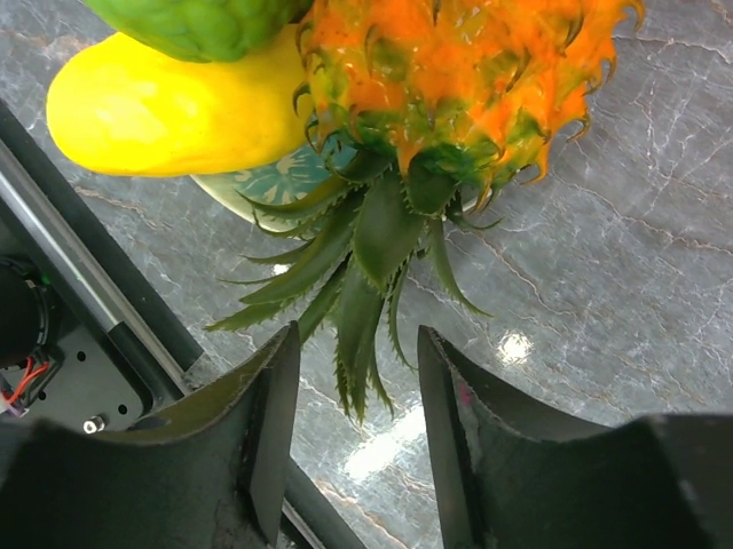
[request] Would choosing the green fruit at (202,31) be an error if the request was for whichever of the green fruit at (202,31) and the pineapple at (449,94) is further left in the image?
[reply] no
[request] Camera's view: is leftward or rightward the way to push the pineapple at (449,94) so it ends up touching the yellow mango at (131,111)?
[reply] leftward
[request] If the yellow mango at (131,111) had to be moved to sit on the centre marker, should it go left or right?
[reply] right
